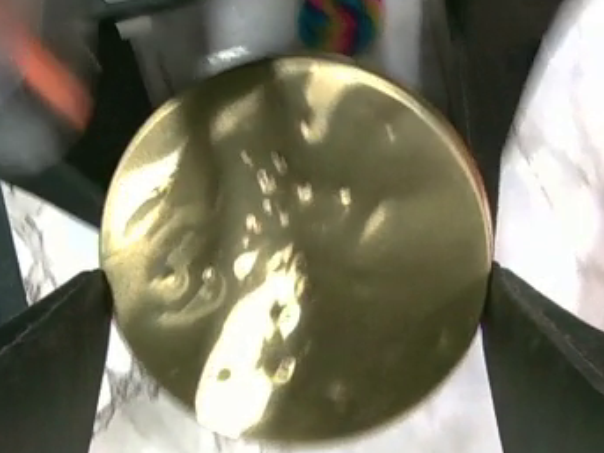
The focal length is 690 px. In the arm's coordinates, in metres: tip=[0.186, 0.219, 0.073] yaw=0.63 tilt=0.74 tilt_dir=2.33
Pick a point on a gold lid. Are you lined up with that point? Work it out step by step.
Gold lid: pixel (296, 231)
Where the gripper would land if it went straight down: (299, 287)
Gap right in the image ≈ 0.000 m
Gap up in the image ≈ 0.014 m
Image right, in the arm's axes = (cos(yaw), sin(yaw)) = (cos(0.63), sin(0.63)) = (0.808, 0.589)
Image up, in the arm's axes = (-sin(yaw), cos(yaw)) = (-0.589, 0.808)
Move = gap right × image right + gap up × image up = 0.000 × (0.808, 0.589) + 0.014 × (-0.589, 0.808) = (-0.008, 0.011) m
New position = tip + move = (0.186, 0.219) + (-0.008, 0.011) = (0.178, 0.230) m
Length of the move = √((-0.008)² + 0.011²) = 0.014 m
Lined up (within 0.02 m)? 0.014 < 0.02, so yes
